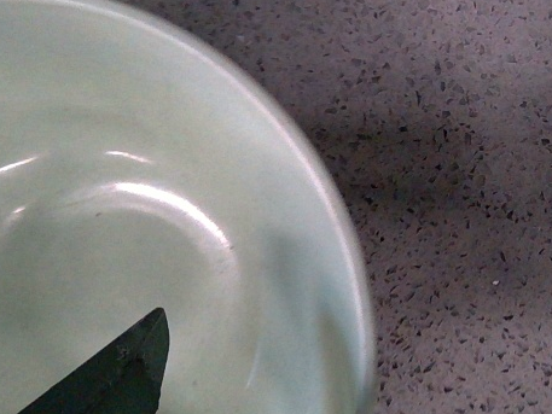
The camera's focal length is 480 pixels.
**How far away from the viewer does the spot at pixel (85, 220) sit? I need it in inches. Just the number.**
5.6

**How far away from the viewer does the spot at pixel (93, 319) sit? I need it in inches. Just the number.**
5.6

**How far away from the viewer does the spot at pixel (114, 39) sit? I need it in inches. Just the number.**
3.5

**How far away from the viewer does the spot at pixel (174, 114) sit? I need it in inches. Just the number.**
4.2

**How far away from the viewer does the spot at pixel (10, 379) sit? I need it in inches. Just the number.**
5.6

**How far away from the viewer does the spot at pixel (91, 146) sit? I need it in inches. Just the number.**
5.0

